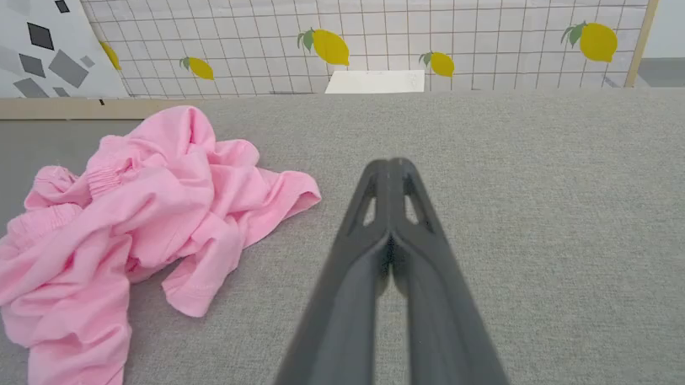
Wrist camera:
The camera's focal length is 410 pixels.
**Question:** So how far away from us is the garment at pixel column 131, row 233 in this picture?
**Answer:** 25.0 cm.

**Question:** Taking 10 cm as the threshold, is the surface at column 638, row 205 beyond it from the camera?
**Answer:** Yes.

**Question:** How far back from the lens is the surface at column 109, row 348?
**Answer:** 22.8 cm.

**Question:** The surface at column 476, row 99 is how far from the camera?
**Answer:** 40.2 cm.

